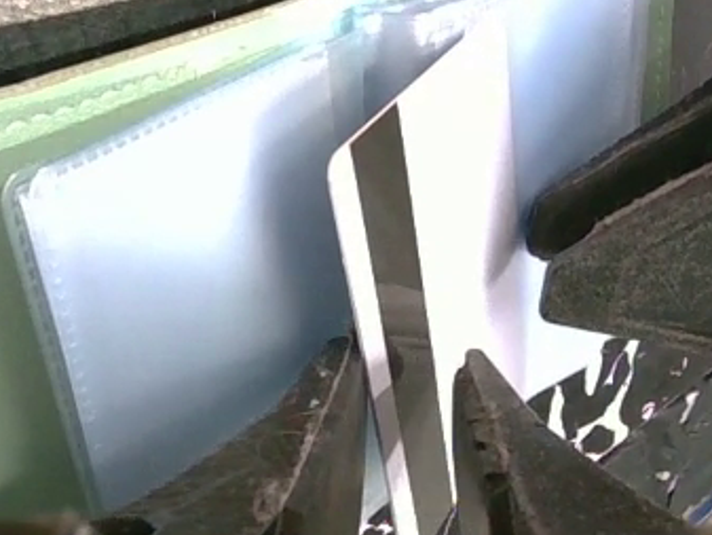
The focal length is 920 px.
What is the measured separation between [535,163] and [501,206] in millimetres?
14

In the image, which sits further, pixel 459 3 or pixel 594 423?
pixel 594 423

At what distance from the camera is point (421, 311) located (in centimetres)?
15.3

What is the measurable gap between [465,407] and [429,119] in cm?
4.7

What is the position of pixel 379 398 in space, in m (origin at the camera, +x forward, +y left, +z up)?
(0.152, -0.004, -0.022)

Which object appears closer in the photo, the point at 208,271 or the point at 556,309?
the point at 208,271

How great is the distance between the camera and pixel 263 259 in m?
0.140

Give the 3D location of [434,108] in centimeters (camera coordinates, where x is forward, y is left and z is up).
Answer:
(14.6, -1.3, 2.5)

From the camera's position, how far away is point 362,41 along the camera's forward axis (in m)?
0.141

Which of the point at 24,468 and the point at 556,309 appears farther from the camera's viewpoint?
the point at 556,309

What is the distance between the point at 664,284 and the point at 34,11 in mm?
104

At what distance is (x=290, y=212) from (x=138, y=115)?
0.111 feet

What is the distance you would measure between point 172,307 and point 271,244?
2.0cm

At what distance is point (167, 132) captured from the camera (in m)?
0.118

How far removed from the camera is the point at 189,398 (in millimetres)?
135

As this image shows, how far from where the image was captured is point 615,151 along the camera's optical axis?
0.551 ft

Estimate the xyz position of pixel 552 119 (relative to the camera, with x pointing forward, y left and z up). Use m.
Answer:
(0.177, -0.039, 0.029)

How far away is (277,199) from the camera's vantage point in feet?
0.454

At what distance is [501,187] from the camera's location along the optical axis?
170 millimetres

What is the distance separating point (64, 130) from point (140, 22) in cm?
2.3

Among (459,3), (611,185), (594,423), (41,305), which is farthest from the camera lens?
(594,423)

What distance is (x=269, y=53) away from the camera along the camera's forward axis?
0.129 m

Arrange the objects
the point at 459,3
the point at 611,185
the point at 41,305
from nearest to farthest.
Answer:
1. the point at 41,305
2. the point at 459,3
3. the point at 611,185
